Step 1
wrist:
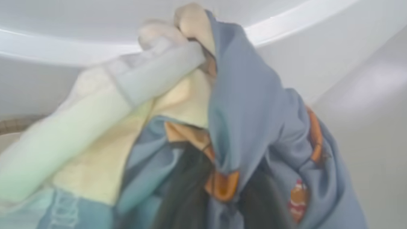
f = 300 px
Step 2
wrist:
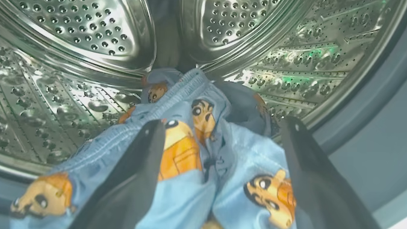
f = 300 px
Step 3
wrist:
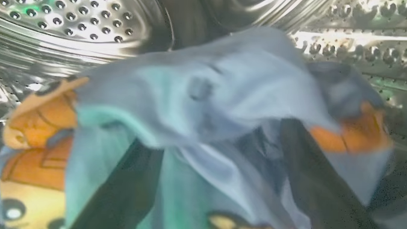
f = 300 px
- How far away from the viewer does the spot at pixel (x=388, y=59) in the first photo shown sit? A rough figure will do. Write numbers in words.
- Nine hundred twenty-four millimetres.
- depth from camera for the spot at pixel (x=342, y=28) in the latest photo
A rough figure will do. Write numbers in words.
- Two hundred eighty-five millimetres.
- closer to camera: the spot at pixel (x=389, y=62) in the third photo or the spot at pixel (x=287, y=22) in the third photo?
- The spot at pixel (x=389, y=62) in the third photo.
